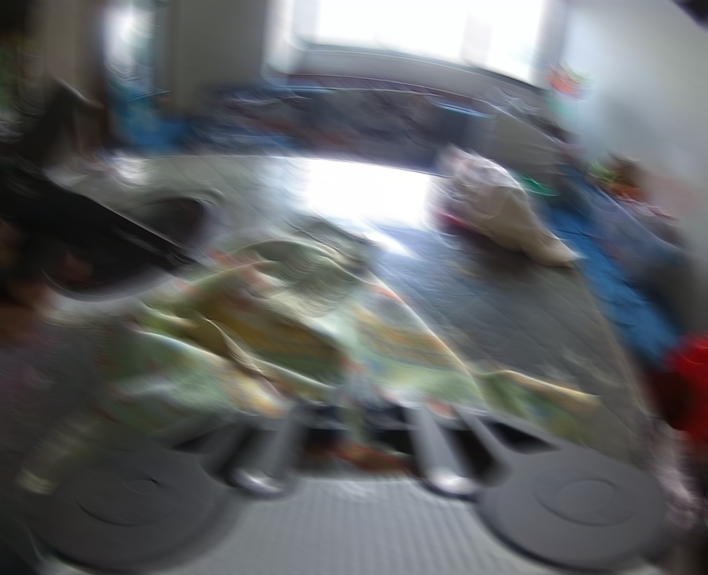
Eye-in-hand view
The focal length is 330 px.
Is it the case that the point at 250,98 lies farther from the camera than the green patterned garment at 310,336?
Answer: Yes.
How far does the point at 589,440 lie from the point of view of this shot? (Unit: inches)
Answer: About 7.6 inches.
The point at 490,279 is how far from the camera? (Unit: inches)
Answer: About 13.3 inches.
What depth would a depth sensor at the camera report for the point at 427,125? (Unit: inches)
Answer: About 65.1 inches.
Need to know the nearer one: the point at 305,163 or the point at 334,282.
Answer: The point at 334,282.
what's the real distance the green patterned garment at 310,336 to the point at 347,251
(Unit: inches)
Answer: About 5.8 inches.
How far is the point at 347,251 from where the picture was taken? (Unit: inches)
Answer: About 12.8 inches.
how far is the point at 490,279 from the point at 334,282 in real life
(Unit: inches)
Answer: About 6.9 inches.
